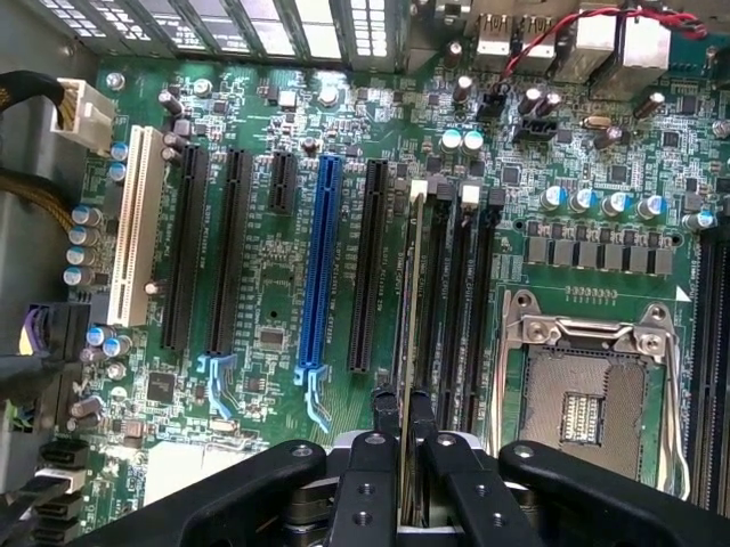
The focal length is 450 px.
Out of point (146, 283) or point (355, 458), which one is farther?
point (146, 283)

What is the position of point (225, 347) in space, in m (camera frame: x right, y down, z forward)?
(-0.059, 0.029, 0.190)

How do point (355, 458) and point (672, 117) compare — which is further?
point (672, 117)

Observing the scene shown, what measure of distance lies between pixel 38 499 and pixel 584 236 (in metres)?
0.250

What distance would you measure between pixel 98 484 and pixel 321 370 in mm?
115

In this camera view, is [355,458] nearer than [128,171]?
Yes

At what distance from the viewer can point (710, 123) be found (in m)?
0.191

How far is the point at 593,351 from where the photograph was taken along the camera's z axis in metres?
0.187

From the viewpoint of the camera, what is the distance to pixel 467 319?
19.0cm

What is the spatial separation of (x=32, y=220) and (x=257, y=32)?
0.122 meters

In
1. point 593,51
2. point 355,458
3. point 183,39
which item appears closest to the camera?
point 355,458

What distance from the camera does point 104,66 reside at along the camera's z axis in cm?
20.7

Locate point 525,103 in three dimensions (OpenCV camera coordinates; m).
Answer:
(0.068, -0.074, 0.189)

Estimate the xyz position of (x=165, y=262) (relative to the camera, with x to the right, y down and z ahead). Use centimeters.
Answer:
(-8.9, -0.7, 20.1)

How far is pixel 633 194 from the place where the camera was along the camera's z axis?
0.628 ft

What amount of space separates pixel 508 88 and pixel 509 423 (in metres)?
0.137

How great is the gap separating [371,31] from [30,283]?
174mm

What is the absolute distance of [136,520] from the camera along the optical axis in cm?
7.5

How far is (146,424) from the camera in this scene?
0.651ft

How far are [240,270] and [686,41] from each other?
0.687 feet

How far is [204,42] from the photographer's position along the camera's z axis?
19.3 cm

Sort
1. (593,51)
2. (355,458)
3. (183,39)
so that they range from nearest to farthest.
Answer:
(355,458) → (593,51) → (183,39)

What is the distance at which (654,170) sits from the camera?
0.191m
